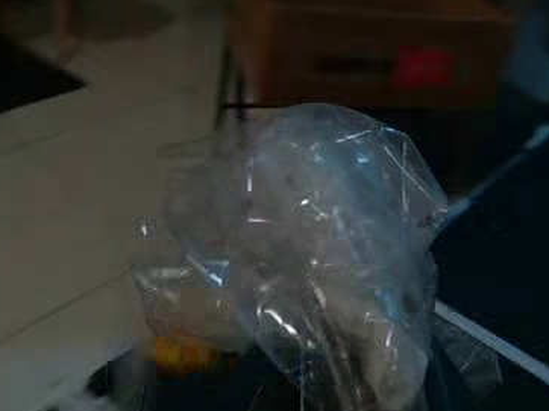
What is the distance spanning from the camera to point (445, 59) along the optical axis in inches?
41.84

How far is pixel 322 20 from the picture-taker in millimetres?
967

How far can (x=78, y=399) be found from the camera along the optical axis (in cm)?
101.8

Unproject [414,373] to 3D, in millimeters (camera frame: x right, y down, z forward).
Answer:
(16, 19, 70)

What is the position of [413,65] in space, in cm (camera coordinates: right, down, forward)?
(24.1, -24.1, 105.6)

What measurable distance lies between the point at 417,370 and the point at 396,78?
104.3 cm

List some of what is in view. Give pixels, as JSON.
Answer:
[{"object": "crumpled clear plastic bag", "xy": [311, 261]}]

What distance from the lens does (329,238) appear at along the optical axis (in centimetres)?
8.5

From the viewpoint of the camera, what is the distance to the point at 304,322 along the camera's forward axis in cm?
8.5

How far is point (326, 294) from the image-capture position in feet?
0.276

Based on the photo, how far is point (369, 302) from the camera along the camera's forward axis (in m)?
0.078

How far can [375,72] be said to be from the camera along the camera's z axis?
104.9 centimetres
